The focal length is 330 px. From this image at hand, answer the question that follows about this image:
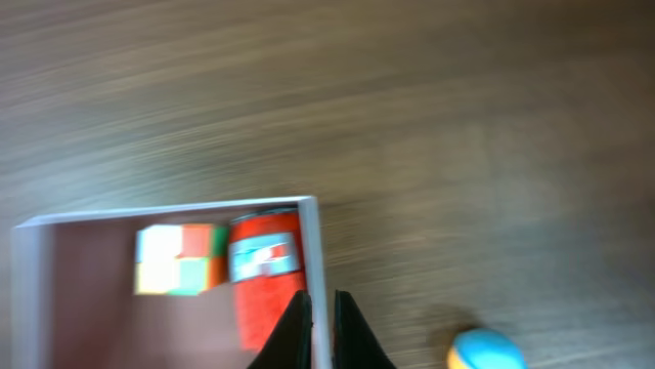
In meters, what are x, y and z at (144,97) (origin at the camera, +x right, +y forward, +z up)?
(-0.174, 0.320, 0.083)

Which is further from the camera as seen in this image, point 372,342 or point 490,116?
point 490,116

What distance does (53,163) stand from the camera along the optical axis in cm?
31.4

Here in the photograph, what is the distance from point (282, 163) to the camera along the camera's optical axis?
31.1 centimetres

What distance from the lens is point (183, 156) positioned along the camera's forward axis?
12.33 inches

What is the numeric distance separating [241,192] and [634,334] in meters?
0.37

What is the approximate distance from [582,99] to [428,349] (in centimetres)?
27.5

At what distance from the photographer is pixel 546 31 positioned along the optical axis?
1.059 feet

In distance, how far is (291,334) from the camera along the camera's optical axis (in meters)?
0.07

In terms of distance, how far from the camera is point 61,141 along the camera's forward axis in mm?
316

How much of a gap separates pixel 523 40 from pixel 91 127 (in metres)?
0.43

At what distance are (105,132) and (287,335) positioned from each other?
1.086 feet

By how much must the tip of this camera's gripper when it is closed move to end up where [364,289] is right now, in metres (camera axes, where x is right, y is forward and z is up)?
(0.036, 0.203, -0.060)

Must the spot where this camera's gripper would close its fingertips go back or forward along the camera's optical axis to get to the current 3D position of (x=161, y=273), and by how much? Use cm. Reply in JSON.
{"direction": "forward", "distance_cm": 15.4}

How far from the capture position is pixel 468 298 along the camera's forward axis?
29.6 centimetres

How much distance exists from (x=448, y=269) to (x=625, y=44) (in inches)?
11.00

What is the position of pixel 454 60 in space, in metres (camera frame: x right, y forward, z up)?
(0.127, 0.321, 0.119)

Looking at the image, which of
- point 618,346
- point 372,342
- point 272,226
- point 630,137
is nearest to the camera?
point 372,342

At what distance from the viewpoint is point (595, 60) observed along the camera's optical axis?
31.9 cm

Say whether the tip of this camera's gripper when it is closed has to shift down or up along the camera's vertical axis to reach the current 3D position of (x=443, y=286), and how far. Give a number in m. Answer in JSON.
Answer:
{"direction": "down", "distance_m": 0.058}

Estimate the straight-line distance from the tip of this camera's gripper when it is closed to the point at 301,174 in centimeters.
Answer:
22.1

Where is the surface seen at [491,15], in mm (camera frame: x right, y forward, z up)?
(165, 325, 165)

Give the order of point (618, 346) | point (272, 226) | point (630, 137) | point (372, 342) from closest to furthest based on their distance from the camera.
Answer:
point (372, 342), point (272, 226), point (618, 346), point (630, 137)

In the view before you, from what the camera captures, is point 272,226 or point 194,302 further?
point 194,302

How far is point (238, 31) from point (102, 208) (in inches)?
8.40

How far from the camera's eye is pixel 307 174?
310 mm

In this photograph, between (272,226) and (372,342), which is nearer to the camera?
(372,342)
